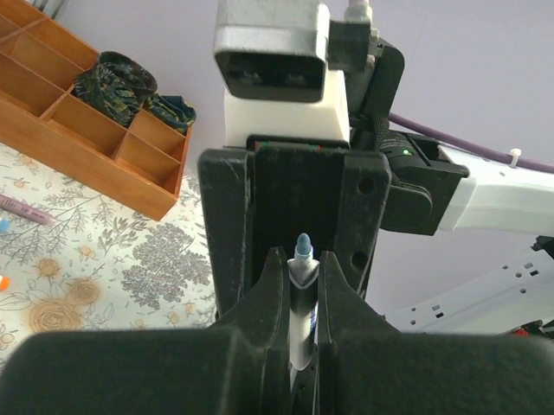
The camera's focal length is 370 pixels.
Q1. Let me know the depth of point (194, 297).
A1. Around 47.9 cm.

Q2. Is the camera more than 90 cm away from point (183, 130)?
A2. No

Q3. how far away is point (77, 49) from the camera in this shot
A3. Roughly 61.4 cm.

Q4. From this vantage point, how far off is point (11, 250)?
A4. Estimated at 36.5 cm.

